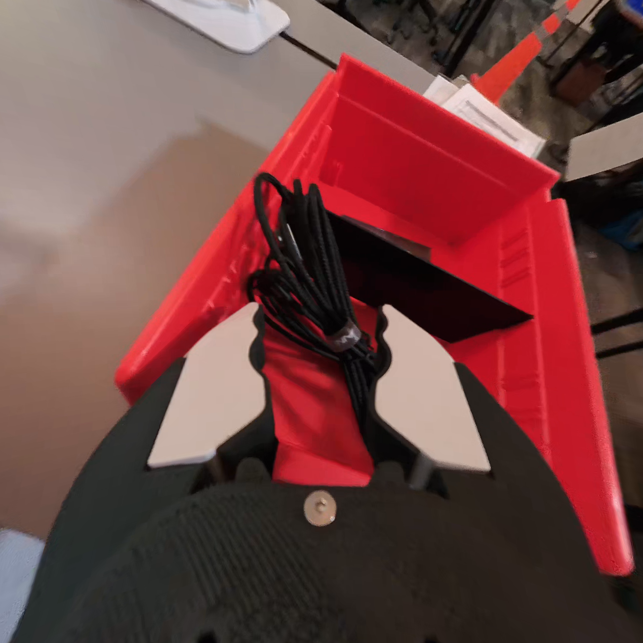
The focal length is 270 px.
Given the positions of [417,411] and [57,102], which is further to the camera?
[57,102]

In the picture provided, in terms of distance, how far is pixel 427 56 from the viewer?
238.2 centimetres

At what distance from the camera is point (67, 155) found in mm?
226

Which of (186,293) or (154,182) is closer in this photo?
(186,293)

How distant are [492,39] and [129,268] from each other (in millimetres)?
4823

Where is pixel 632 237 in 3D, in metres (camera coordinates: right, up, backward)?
(2.201, 0.597, -1.912)

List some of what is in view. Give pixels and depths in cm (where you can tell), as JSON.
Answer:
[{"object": "bundled black braided cable", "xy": [313, 278]}, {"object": "red plastic bin", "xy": [435, 167], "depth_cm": 25.8}]

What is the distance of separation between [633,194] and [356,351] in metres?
2.675

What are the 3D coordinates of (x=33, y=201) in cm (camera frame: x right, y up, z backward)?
(-21.7, 9.0, -20.4)

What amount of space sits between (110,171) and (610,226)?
2.876 metres

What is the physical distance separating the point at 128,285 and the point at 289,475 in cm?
17.7

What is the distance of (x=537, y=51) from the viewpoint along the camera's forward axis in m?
1.999

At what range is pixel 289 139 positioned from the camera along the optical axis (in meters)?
0.156

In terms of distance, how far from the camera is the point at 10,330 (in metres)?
0.169

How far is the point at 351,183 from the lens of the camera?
0.293 metres

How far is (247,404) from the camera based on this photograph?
0.075 metres

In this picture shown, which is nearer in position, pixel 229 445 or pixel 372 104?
pixel 229 445

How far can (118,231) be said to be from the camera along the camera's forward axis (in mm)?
214
